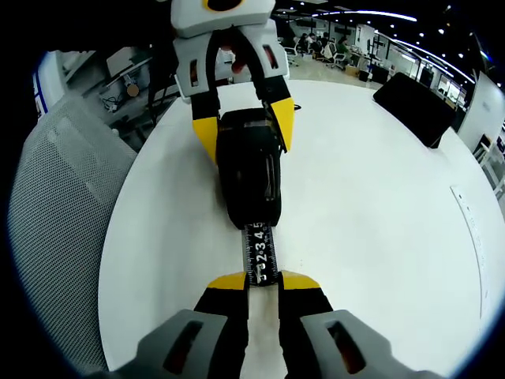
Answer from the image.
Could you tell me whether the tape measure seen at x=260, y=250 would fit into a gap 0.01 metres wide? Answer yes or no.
No.
